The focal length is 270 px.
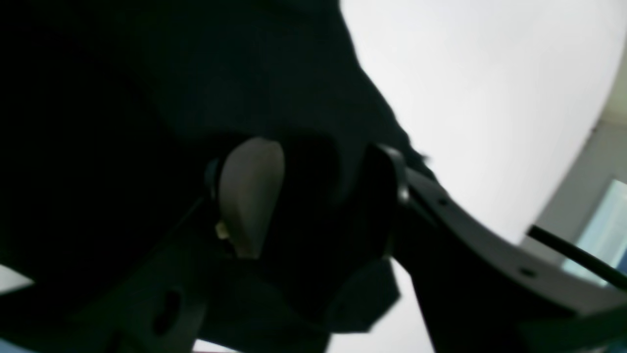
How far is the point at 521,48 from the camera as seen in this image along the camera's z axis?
226 mm

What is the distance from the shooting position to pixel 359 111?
158 millimetres

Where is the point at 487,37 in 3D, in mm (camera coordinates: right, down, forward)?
(134, -109, 207)

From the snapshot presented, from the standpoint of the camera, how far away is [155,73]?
107 millimetres

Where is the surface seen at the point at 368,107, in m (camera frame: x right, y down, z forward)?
(0.032, -0.042, 0.161)

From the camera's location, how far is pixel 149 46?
0.349ft

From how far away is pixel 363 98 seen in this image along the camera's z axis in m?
0.16

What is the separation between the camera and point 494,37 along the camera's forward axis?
20.9 centimetres

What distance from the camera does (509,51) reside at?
0.22 metres

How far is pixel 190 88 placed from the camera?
0.369 feet

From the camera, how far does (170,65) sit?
0.358ft

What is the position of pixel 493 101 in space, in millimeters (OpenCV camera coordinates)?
(158, -66, 236)
